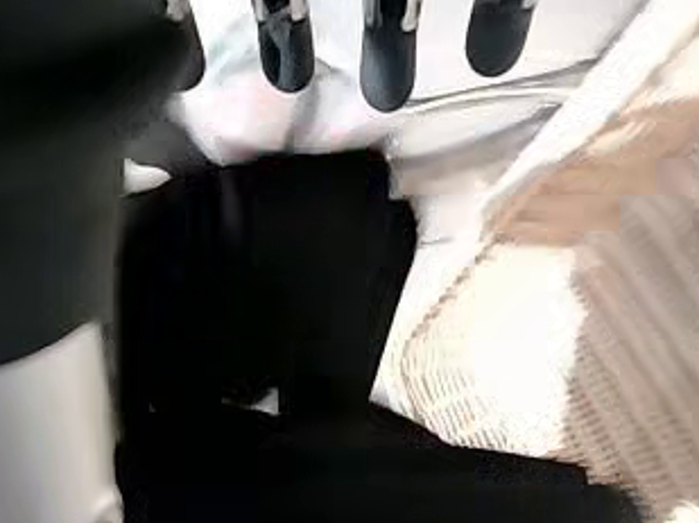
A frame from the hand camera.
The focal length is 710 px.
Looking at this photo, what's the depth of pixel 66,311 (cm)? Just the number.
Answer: 7.2
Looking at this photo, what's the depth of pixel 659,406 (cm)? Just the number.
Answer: 33.6
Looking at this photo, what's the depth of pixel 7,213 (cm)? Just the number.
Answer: 6.0
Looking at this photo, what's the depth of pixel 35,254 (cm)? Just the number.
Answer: 6.4
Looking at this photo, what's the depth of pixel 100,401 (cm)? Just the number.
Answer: 8.3
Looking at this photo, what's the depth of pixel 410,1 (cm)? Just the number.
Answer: 15.9
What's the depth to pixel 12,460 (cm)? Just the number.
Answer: 7.8
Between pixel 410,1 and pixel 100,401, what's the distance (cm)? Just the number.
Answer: 11.4
